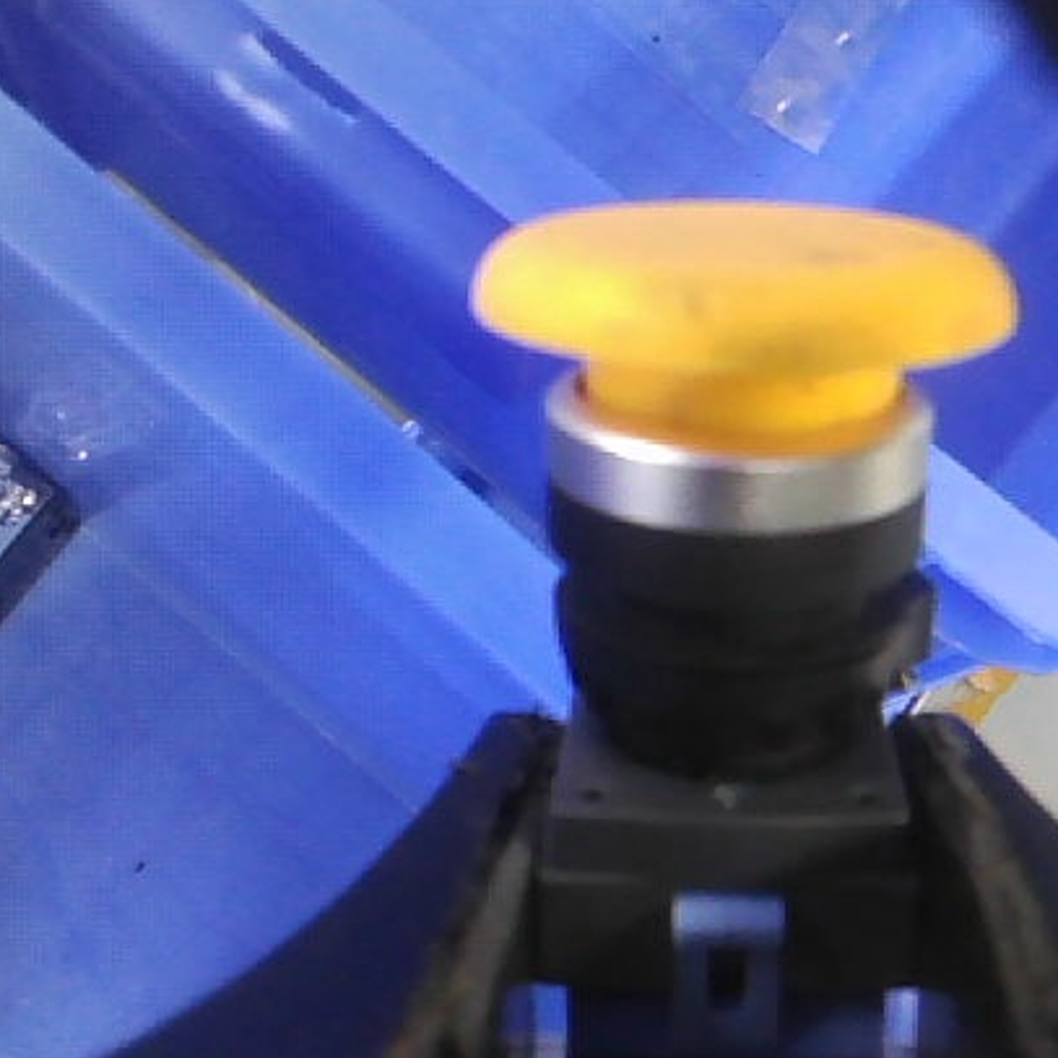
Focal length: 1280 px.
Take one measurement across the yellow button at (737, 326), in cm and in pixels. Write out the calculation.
Actual size ≈ 4.4 cm
Edges: (475, 310), (1002, 343)
Size in the image = √((1002 − 475)² + (343 − 310)²) = 528 px
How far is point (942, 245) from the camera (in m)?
0.108
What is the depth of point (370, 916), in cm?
8.3
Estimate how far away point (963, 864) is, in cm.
9.3
